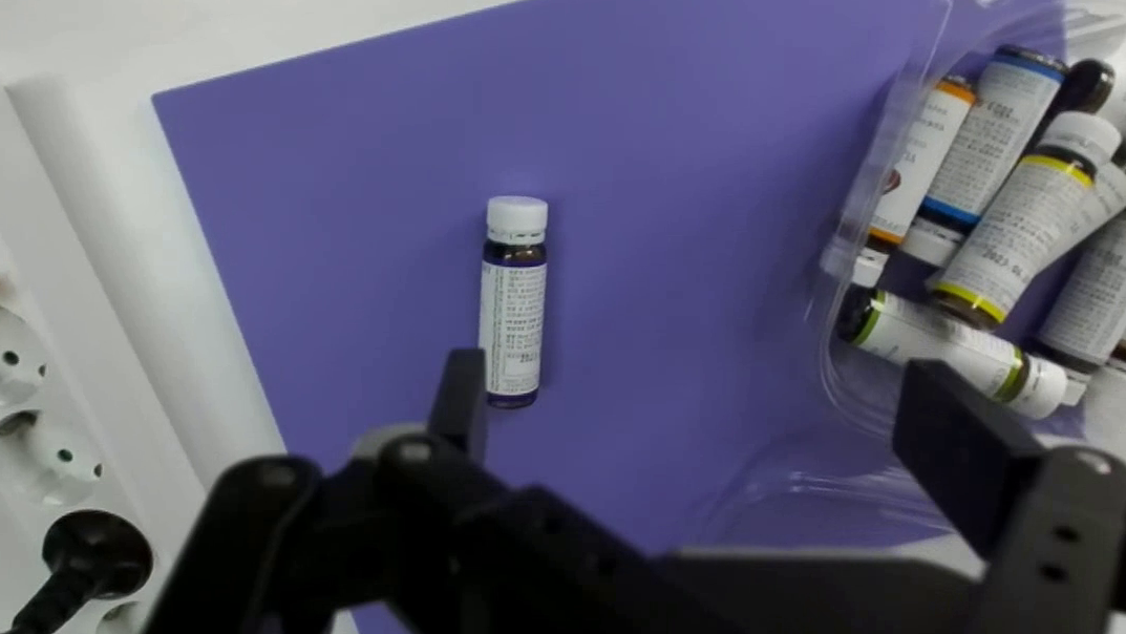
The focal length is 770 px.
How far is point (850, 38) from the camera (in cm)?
27.6
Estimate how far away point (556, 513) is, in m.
0.10
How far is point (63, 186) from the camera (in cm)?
28.6
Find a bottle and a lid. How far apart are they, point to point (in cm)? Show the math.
Bottle: pixel (518, 213), depth ≈ 27.4 cm
Lid: pixel (1082, 134), depth ≈ 24.9 cm
Gap across the image ≈ 18.5 cm
Depth gap = 27.4 − 24.9 = 2.5 cm
Distance = √(gap across the image² + depth gap²) = √(18.5² + 2.5²) = 18.7 cm
